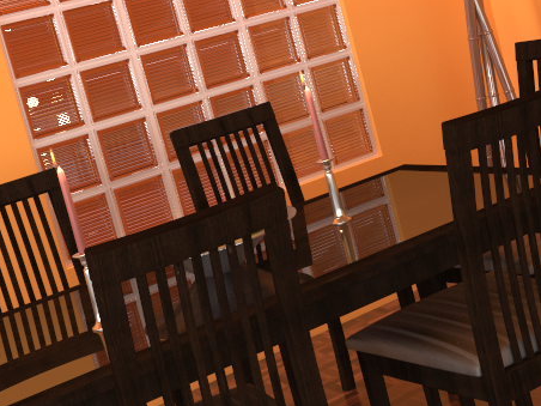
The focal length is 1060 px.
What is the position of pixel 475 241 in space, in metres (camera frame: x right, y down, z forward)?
(0.32, 0.06, 1.66)

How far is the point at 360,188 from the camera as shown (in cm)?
248

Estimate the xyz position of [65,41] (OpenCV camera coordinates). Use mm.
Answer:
(-577, -457, 3025)

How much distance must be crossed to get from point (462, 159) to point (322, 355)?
5.53 feet

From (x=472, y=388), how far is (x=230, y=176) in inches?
42.9

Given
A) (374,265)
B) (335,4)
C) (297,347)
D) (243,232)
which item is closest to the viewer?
(243,232)

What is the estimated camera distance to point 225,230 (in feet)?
4.69

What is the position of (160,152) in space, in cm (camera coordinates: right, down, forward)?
(-32, -15, 318)

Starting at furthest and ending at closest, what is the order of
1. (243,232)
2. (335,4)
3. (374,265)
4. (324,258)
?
(335,4) → (324,258) → (374,265) → (243,232)

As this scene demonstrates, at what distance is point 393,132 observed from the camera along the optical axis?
3504mm

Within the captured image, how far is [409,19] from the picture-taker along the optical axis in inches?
138

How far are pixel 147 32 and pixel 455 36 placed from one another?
3.62ft

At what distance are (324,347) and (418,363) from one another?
4.66ft

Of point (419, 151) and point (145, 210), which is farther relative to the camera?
point (419, 151)

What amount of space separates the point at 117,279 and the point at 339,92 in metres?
2.14

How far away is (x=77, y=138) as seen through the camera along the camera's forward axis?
3057mm

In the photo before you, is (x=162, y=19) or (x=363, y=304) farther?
(x=162, y=19)

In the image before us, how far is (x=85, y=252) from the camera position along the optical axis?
54.1 inches

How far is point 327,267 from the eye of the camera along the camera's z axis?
1.86m

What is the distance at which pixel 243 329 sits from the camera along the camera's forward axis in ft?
4.93

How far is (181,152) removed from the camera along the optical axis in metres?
2.65

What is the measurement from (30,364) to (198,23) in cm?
163

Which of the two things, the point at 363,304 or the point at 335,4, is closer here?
the point at 363,304
